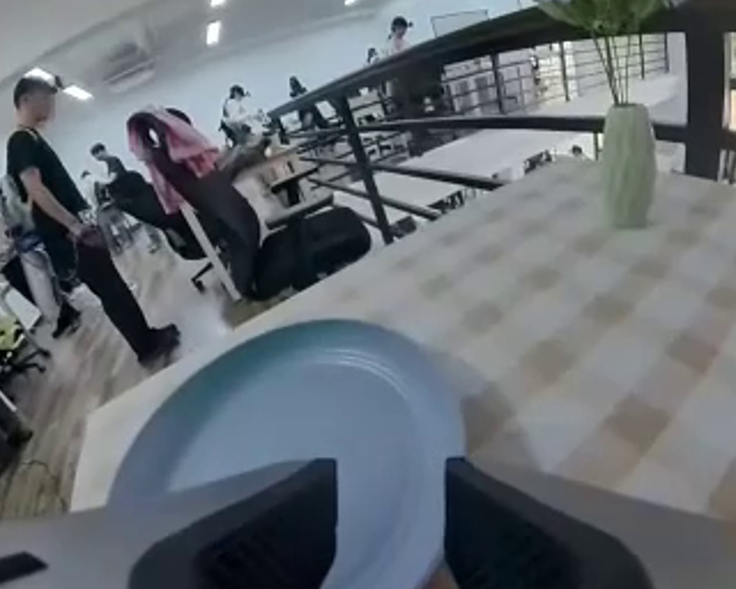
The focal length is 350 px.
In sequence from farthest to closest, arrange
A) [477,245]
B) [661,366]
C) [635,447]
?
[477,245]
[661,366]
[635,447]

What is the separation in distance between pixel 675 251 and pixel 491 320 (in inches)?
7.78

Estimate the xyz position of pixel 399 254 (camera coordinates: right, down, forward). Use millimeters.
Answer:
(39, -50, 430)

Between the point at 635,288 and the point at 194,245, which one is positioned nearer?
the point at 635,288

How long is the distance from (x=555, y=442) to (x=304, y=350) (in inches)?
8.70

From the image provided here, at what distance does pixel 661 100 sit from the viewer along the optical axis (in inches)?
192.54

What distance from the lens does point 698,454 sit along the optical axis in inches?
5.17

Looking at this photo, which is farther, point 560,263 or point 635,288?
point 560,263

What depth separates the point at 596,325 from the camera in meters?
0.232

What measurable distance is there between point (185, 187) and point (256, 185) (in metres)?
0.738

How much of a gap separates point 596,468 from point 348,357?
8.05 inches

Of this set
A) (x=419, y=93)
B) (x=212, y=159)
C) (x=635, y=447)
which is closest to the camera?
(x=635, y=447)

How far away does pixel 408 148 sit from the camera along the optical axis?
3726mm

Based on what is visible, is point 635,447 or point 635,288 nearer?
point 635,447

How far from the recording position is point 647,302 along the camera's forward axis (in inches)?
8.95

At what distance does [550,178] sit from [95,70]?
801.9cm

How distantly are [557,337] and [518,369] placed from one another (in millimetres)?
43

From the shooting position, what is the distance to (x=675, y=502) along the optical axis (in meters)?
0.120

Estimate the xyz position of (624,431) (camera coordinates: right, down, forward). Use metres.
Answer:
(0.146, 0.080, 0.163)

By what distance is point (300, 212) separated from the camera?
1.105 meters

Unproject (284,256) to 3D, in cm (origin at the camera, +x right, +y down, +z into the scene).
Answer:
(-35.0, -15.7, 142.3)

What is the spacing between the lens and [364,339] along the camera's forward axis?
0.944 feet

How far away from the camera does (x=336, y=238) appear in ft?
4.423
